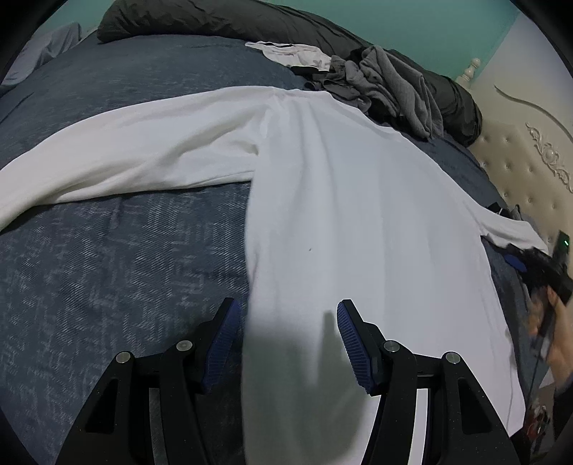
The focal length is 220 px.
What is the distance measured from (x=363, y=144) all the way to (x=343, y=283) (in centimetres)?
19.5

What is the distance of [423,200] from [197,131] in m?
0.253

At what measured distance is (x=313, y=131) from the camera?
8.48 inches

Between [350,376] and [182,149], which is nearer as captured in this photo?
[350,376]

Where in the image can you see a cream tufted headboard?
[519,157]

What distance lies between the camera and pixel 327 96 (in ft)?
1.020

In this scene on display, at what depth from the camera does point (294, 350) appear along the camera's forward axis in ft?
0.348

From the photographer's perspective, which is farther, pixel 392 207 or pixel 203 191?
pixel 392 207

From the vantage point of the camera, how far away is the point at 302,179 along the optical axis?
0.166m

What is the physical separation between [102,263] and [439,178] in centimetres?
43.2

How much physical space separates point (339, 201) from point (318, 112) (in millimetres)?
160

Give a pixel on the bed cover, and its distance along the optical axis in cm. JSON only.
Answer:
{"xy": [107, 258], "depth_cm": 9.3}

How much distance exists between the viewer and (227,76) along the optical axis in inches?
10.21

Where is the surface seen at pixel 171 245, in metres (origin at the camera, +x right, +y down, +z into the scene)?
(-0.066, 0.003, 0.113)

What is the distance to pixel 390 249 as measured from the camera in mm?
163

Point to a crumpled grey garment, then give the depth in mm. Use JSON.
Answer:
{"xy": [387, 82], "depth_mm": 364}

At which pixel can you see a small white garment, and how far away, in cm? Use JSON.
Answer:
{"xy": [294, 53], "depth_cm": 43.9}

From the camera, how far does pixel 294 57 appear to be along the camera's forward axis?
429 millimetres

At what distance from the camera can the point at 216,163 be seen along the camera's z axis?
0.147 metres

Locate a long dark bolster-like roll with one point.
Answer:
(214, 18)

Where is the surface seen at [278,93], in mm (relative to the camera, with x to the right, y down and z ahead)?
(-12, -190, 242)
